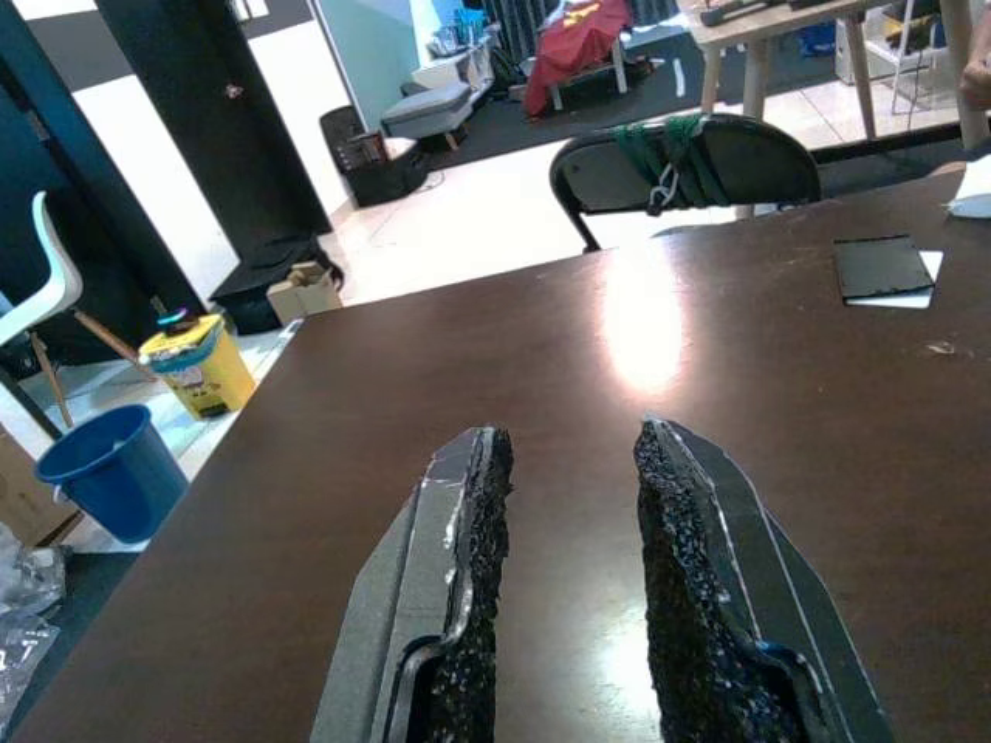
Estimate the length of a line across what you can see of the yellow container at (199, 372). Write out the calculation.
Actual size ≈ 22.3 cm
Edge pixels: (179, 334), (220, 412)
Apparent size = √((220 − 179)² + (412 − 334)²) = 88 px
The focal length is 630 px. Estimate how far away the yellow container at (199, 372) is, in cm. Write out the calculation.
Distance from the camera = focal length × actual size ÷ apparent size = 630 × 22.3 ÷ 88 = 159.6 cm
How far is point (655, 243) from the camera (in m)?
0.607
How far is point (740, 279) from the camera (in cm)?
51.8
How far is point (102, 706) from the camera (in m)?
0.347
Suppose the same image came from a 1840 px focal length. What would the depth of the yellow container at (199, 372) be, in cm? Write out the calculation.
Distance from the camera = focal length × actual size ÷ apparent size = 1840 × 22.3 ÷ 88 = 466.3 cm
